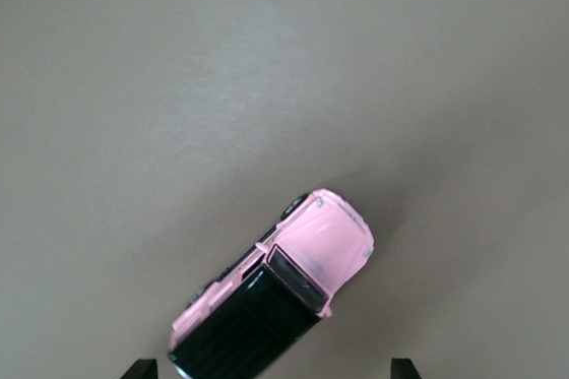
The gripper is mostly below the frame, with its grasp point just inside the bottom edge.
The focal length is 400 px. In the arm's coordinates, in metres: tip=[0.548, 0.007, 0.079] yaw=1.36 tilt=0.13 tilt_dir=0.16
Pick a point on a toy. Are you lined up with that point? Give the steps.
Toy: pixel (248, 316)
Where the gripper would land: (276, 320)
Offset right in the image: about -0.015 m
Offset up in the image: about 0.002 m
Image right, in the arm's axes = (cos(yaw), sin(yaw)) = (cos(1.36), sin(1.36)) = (0.209, 0.978)
Image up, in the arm's axes = (-sin(yaw), cos(yaw)) = (-0.978, 0.209)
Move = offset right * image right + offset up * image up = -0.015 * (0.209, 0.978) + 0.002 * (-0.978, 0.209) = (-0.005, -0.014) m
Target = tip + move = (0.548, 0.007) + (-0.005, -0.014) = (0.543, -0.007) m
Distance to move = sqrt((-0.005)^2 + (-0.014)^2) = 0.015 m
Lined up (within 0.02 m)? 0.015 < 0.02, so yes
